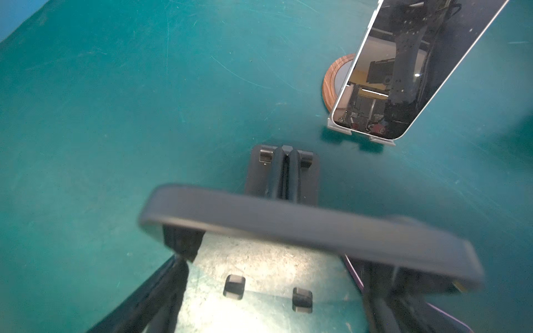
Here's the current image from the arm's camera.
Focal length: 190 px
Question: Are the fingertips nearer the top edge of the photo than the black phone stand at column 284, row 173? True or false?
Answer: False.

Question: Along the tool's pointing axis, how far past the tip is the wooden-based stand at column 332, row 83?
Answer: 14.4 cm.

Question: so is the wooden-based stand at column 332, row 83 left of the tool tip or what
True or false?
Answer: False.

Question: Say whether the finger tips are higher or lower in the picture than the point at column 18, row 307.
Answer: Higher.

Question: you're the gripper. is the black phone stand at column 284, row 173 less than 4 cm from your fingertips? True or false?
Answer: False.

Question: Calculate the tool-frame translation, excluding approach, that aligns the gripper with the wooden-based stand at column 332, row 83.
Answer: Right: 6.7 cm; up: 6.8 cm.

